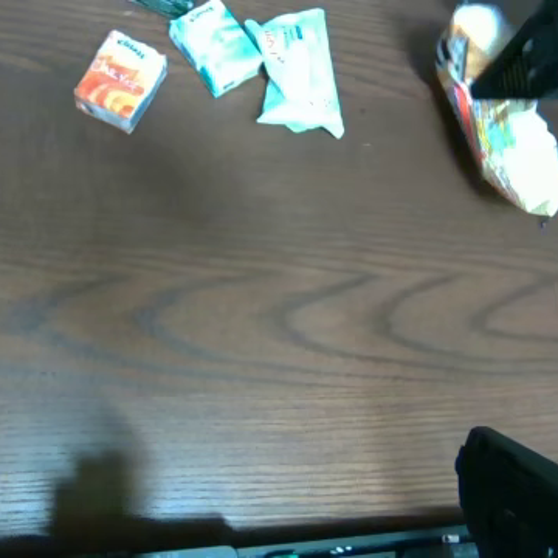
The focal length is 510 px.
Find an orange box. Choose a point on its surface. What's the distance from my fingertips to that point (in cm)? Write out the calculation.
Where the fingertips would meet: at (203, 458), depth ≈ 9.5 cm
Orange box: at (129, 68), depth ≈ 42.1 cm
Forward = object depth - fingertip depth = 42.1 - 9.5 = 32.6 cm
Right of the fingertips ≈ -6.6 cm
Down from the fingertips ≈ -21.1 cm
Total distance = sqrt(forward^2 + right^2 + down^2) = sqrt(32.6^2 + (-6.6)^2 + (-21.1)^2) = 39.4 cm
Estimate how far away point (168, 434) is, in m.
0.393
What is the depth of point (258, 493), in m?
0.396
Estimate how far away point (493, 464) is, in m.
0.080
